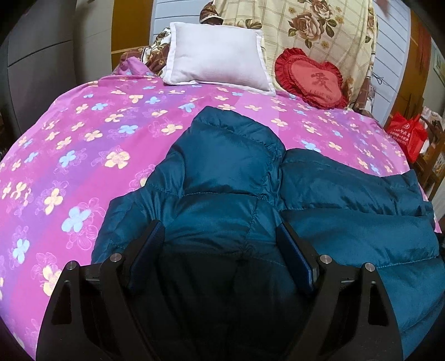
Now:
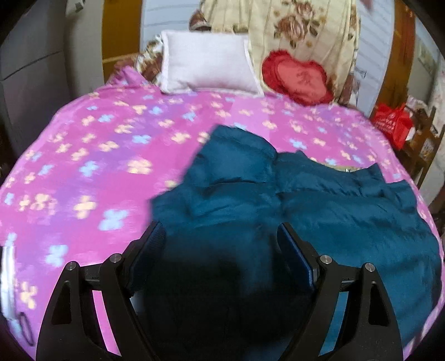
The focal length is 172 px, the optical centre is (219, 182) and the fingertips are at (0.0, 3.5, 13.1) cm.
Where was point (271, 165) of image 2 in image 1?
[276, 169]
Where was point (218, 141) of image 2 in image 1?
[205, 129]
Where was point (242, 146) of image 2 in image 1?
[238, 138]
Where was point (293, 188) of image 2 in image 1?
[305, 203]
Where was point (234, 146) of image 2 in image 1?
[227, 137]
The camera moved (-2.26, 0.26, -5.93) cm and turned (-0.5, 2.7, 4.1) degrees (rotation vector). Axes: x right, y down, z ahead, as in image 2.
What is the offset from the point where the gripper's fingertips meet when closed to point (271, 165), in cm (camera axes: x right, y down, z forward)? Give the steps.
Match in image 1: (276, 169)
Lens distortion: small
Without the rotation = (276, 169) rotated by (0.5, -2.7, -4.1) degrees = (266, 164)
Parallax in x = 266 - 271 = -5 px, too small to triangulate
Estimated depth ≈ 20.2 cm
Right of the camera = (x - centre x) × depth / focal length = (271 - 219) × 20.2 / 172 = 6.1 cm
Down from the camera = (y - centre y) × depth / focal length = (165 - 182) × 20.2 / 172 = -2.0 cm
Offset = (right, down, depth) - fingertips = (6.1, -2.0, 20.2) - (0.0, 3.5, 13.1) = (6.1, -5.5, 7.1) cm
Would the fingertips close on that exact spot? no
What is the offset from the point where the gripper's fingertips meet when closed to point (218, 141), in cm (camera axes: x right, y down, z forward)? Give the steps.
Match in image 1: (205, 129)
Lens distortion: small
Without the rotation = (205, 129) rotated by (0.5, -2.7, -4.1) degrees = (193, 128)
Parallax in x = 193 - 218 = -25 px
Pixels from centre = 193 - 219 = -26 px
Depth = (focal length × move right - pixels from centre × move ahead) / parallax = (172 × (-2.26) - (-26) × (-5.93)) / (-25) = (-388.72 - 154.18) / (-25) = -542.9 / (-25) = 21.7 cm
Right of the camera = (x - centre x) × depth / focal length = (218 - 219) × 21.7 / 172 = -0.1 cm
Down from the camera = (y - centre y) × depth / focal length = (141 - 182) × 21.7 / 172 = -5.2 cm
Offset = (right, down, depth) - fingertips = (-0.1, -5.2, 21.7) - (0.0, 3.5, 13.1) = (-0.1, -8.7, 8.6) cm
Would the fingertips close on that exact spot? no
